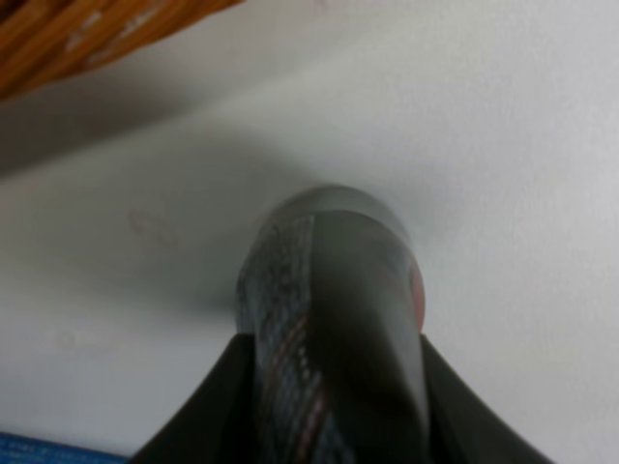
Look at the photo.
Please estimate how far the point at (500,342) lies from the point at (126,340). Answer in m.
It's about 0.120 m.
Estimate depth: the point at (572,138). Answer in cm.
I'd estimate 16.1 cm.
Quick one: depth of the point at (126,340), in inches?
Maybe 7.6 in.
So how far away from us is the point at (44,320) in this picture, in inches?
Around 7.6 in.
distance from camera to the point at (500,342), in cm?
The camera is 18.1 cm from the point at (500,342).
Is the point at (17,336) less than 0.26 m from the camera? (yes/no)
yes
